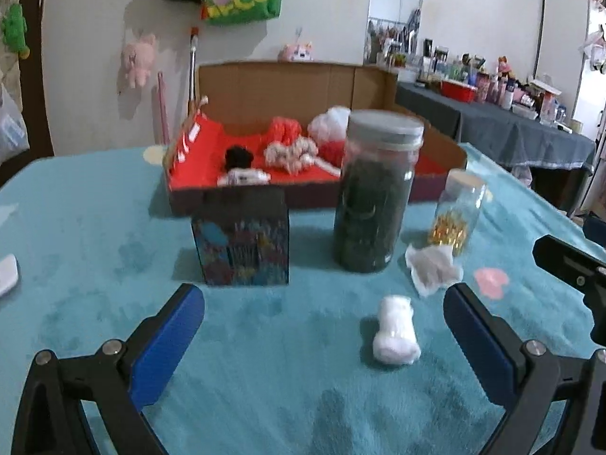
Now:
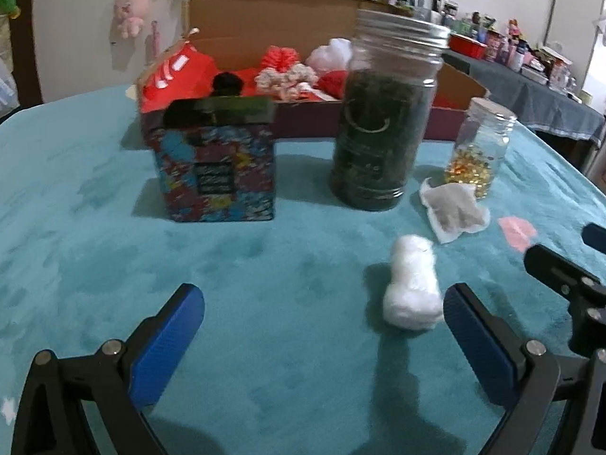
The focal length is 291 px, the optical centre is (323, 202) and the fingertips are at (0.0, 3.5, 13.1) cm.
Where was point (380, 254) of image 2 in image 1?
[372, 309]
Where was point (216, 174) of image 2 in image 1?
[244, 252]
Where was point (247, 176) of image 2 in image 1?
[269, 254]
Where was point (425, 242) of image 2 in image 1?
[405, 300]
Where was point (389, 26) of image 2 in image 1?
[373, 132]
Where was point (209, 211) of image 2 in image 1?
[238, 278]
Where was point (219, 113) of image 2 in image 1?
[244, 208]
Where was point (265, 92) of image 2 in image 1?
[273, 166]
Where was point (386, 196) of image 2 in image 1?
[376, 262]
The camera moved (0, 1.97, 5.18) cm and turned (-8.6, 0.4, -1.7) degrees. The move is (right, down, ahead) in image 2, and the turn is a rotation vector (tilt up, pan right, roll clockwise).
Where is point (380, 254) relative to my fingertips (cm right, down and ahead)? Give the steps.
In image 1: (372, 309)
Lens distortion: too large to triangulate
Depth ≈ 16.8 cm
Right of the camera = (x − centre x) × depth ÷ focal length = (380 − 323) × 16.8 ÷ 291 = 3.3 cm
Down from the camera = (y − centre y) × depth ÷ focal length = (254 − 202) × 16.8 ÷ 291 = 3.0 cm
Offset = (right, down, depth) − fingertips = (3.3, 3.0, 16.8) − (0.0, 3.5, 13.1) = (3.3, -0.5, 3.7) cm
Is that point where the fingertips would close? no
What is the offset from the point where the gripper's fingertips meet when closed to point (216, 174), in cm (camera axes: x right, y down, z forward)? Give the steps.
In image 1: (244, 252)
Lens distortion: too large to triangulate
Depth ≈ 15.2 cm
Right of the camera ≈ -5.9 cm
Down from the camera ≈ -1.5 cm
Offset = (right, down, depth) − fingertips = (-5.9, -1.5, 15.2) − (0.0, 3.5, 13.1) = (-5.9, -5.0, 2.1) cm
Is that point where the fingertips would close? no
